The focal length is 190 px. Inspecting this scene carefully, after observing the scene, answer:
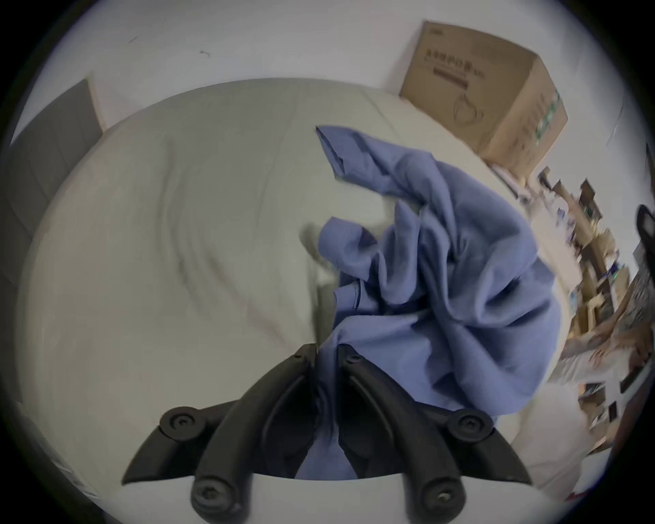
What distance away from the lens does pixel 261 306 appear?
13.2cm

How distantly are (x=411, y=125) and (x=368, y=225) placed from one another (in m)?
0.443

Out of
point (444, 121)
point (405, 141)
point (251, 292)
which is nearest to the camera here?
point (251, 292)

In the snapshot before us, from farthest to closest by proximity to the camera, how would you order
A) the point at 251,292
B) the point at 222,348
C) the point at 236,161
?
the point at 236,161
the point at 251,292
the point at 222,348

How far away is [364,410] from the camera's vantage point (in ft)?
0.209

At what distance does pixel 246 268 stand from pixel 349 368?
106 millimetres

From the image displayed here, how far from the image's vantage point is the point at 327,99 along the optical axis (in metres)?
0.399

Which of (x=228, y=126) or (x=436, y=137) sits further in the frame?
(x=436, y=137)

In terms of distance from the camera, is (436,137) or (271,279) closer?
(271,279)

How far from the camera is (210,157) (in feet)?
0.671

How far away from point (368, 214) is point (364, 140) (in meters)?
0.134

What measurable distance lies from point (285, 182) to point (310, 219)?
59 millimetres

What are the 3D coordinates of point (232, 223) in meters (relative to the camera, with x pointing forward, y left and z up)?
(0.160, 0.086, 0.035)

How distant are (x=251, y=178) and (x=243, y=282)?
124mm

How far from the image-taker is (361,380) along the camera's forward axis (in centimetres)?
7.1

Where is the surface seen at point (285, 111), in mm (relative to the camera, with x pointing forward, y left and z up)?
(308, 86, 306)

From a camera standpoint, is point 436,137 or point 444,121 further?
point 444,121

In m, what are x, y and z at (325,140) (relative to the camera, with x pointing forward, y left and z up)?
(0.254, 0.004, 0.185)

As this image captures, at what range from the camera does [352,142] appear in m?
0.249

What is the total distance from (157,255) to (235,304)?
0.096m

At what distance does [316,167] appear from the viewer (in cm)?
21.7

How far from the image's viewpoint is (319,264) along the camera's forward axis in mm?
155

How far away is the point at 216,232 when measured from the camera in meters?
0.154
